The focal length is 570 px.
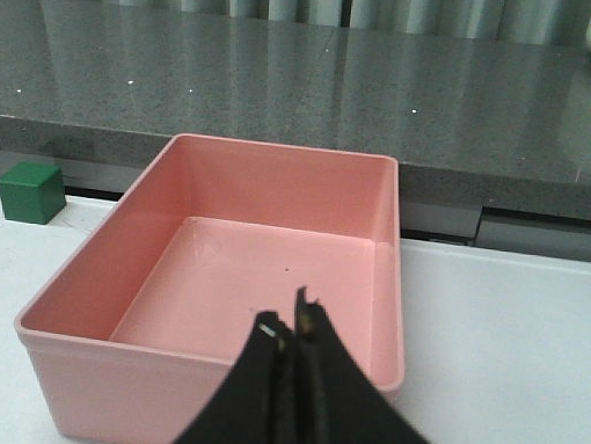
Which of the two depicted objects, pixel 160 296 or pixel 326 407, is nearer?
pixel 326 407

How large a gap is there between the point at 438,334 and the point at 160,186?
29.5 centimetres

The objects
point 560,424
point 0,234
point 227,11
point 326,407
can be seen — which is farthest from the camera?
point 227,11

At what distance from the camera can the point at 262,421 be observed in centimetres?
7.6

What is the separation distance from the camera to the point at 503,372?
0.485m

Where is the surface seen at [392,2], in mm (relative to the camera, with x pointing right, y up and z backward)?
(193, 437, -1131)

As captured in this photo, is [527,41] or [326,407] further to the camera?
[527,41]

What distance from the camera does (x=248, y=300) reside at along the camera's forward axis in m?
0.533

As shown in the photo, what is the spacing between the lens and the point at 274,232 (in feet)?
2.074

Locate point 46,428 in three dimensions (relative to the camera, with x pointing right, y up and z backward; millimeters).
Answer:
(-176, -146, -411)

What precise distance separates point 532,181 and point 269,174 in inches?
10.60

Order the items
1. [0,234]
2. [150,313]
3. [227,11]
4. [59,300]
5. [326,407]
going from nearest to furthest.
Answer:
[326,407] < [59,300] < [150,313] < [0,234] < [227,11]

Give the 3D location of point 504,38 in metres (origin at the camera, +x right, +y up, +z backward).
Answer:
(0.415, 0.364, -1.136)

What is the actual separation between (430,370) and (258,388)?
16.77 inches

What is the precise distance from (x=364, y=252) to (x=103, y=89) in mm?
400

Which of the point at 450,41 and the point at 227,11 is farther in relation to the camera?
the point at 227,11

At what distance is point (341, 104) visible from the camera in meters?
0.742

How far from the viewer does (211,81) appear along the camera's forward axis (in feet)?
2.579

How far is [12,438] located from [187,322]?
156mm

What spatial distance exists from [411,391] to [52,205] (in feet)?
1.407

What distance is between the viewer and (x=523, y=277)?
598 millimetres

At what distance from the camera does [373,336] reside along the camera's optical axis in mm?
491

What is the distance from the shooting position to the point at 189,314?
1.675 ft
